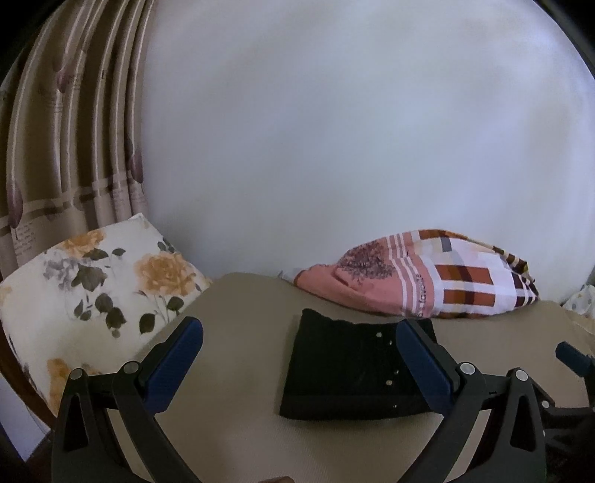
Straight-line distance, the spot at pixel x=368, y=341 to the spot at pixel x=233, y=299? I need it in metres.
Approximately 0.338 m.
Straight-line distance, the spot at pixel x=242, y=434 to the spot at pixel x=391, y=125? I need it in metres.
Approximately 0.716 m.
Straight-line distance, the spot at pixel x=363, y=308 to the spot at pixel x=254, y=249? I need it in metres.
Approximately 0.416 m.
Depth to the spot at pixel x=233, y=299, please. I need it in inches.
21.5 in.
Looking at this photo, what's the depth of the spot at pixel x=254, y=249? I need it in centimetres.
Depth: 75.4 cm.
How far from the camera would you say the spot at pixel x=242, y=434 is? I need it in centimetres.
About 23.7 cm from the camera.
